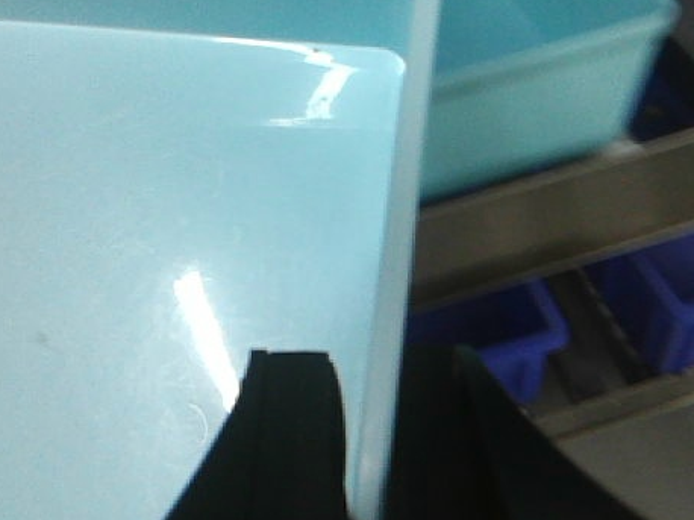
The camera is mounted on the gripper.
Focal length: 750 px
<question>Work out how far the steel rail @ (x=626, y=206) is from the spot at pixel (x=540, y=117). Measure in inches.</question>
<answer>4.7 inches</answer>
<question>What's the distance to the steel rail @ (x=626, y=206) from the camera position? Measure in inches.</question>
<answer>19.0 inches</answer>
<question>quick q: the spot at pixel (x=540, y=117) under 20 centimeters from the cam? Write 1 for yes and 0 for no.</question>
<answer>0</answer>
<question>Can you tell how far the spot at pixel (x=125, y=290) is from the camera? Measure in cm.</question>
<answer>20.5 centimeters</answer>
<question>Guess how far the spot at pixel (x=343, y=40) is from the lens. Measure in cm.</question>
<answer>22.9 centimeters</answer>
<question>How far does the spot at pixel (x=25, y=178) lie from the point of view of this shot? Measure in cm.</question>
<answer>21.4 centimeters</answer>
